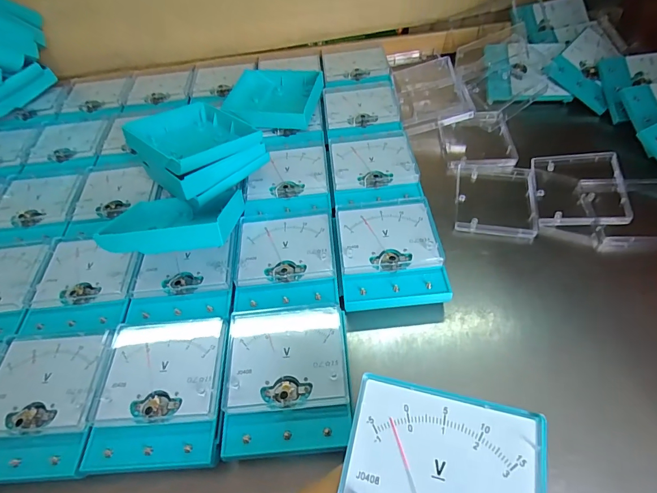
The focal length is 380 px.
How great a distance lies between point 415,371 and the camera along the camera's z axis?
336 millimetres

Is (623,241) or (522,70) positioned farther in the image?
(522,70)

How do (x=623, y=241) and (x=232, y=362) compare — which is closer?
(x=232, y=362)

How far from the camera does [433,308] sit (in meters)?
0.373

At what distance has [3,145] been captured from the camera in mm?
544

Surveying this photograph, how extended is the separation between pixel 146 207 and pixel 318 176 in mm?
194

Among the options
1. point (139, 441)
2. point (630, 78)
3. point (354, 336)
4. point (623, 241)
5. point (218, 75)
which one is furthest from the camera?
point (218, 75)

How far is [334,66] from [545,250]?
39.6 centimetres

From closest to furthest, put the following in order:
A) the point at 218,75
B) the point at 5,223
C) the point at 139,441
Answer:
the point at 139,441 → the point at 5,223 → the point at 218,75

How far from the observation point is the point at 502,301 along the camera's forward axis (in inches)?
14.45

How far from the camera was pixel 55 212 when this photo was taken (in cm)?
45.2

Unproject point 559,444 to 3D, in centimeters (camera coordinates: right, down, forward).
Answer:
(17.8, 15.2, 29.5)

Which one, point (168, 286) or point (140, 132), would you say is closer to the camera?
point (168, 286)

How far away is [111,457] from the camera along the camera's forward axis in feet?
0.948

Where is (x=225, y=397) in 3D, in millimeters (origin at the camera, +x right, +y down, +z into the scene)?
(-81, 119, 302)

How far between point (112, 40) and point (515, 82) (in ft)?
1.984

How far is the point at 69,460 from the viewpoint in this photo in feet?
0.949

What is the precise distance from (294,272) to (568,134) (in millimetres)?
450

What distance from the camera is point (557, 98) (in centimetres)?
52.8

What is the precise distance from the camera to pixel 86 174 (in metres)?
0.482

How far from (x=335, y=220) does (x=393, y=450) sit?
0.788 ft

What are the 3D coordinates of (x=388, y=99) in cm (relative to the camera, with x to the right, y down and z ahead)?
(8.3, -20.2, 52.7)

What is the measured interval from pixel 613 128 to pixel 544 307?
306 millimetres
